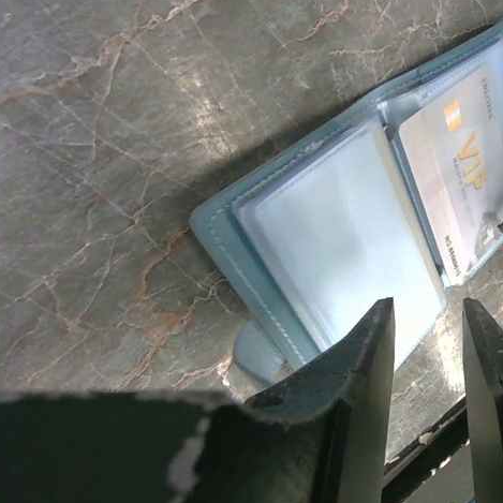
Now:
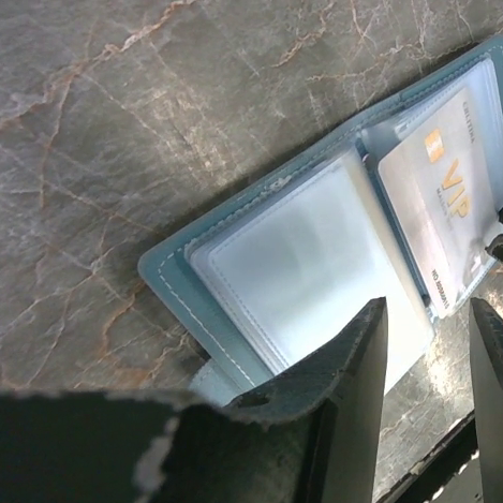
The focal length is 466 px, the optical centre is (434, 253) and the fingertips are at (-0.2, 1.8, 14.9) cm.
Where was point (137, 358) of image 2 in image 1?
[171, 304]
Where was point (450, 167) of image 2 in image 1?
[468, 139]
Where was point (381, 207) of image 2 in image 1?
[401, 175]
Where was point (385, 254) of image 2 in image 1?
[404, 220]
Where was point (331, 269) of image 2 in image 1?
[355, 231]
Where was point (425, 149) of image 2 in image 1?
[444, 119]
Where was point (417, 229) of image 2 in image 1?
[433, 195]
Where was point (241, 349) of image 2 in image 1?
[281, 306]
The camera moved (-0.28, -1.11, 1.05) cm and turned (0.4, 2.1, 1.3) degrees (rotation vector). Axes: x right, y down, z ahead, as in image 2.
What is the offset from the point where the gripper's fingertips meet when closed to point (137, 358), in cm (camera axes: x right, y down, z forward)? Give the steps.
In image 1: (171, 304)
Lens distortion: small
Corrected for the turn = (171, 304) rotated by (-0.4, -2.1, -1.3) degrees = (149, 315)
Shift in y = 315 − 358 = -43 px
Pixels from centre = 315 − 253 = 62 px
Depth = (focal length × move down − pixels from centre × move ahead) / shift = (466 × (-1.11) − 62 × 1.05) / (-43) = (-517.26 − 65.1) / (-43) = -582.36 / (-43) = 13.5 cm
Right of the camera = (x − centre x) × depth / focal length = (137 − 434) × 13.5 / 466 = -8.6 cm
Down from the camera = (y − centre y) × depth / focal length = (358 − 253) × 13.5 / 466 = 3.0 cm
Offset = (right, down, depth) − fingertips = (-8.6, 3.0, 13.5) − (-0.2, 1.8, 14.9) = (-8.4, 1.2, -1.4) cm
Would closing now pinch that exact spot? no
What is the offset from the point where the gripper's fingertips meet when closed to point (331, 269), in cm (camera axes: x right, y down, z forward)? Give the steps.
In image 1: (355, 231)
Lens distortion: small
Corrected for the turn = (355, 231) rotated by (-0.4, -2.1, -1.3) degrees = (337, 236)
Shift in y = 236 − 269 = -33 px
Pixels from centre = 236 − 253 = -17 px
Depth = (focal length × move down − pixels from centre × move ahead) / shift = (466 × (-1.11) − (-17) × 1.05) / (-33) = (-517.26 − (-17.85)) / (-33) = -499.41 / (-33) = 15.1 cm
Right of the camera = (x − centre x) × depth / focal length = (331 − 434) × 15.1 / 466 = -3.3 cm
Down from the camera = (y − centre y) × depth / focal length = (269 − 253) × 15.1 / 466 = 0.5 cm
Offset = (right, down, depth) − fingertips = (-3.3, 0.5, 15.1) − (-0.2, 1.8, 14.9) = (-3.1, -1.3, 0.2) cm
Would closing now pinch that exact spot? maybe
